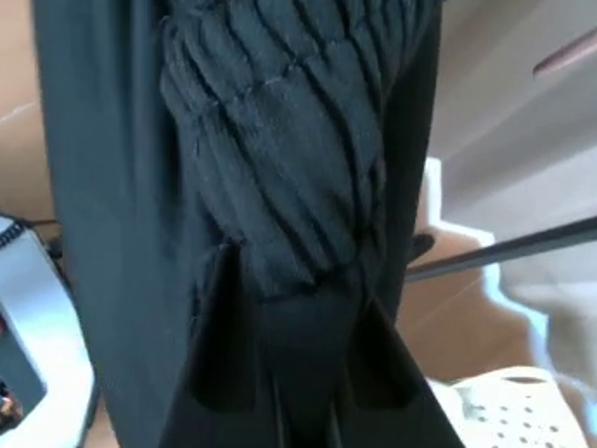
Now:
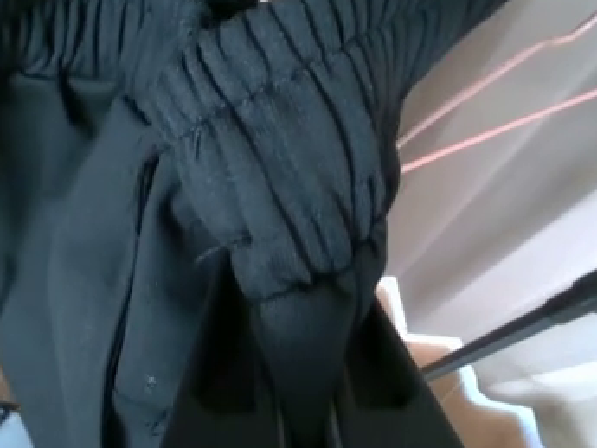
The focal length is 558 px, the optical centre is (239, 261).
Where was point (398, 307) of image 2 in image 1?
[437, 194]
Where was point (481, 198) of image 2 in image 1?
[565, 84]
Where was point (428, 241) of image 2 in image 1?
[488, 125]
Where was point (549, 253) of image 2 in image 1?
out of view
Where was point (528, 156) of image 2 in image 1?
out of view
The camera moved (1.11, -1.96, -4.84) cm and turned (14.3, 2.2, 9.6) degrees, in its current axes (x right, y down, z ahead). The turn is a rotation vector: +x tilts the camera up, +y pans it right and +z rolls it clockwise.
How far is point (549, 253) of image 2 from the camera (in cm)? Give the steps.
Match in image 1: out of view, so can't triangulate
Depth by eye ≈ 86.2 cm
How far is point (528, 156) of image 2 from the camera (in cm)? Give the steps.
Match in image 1: out of view, so can't triangulate
Depth by eye ≈ 82.7 cm
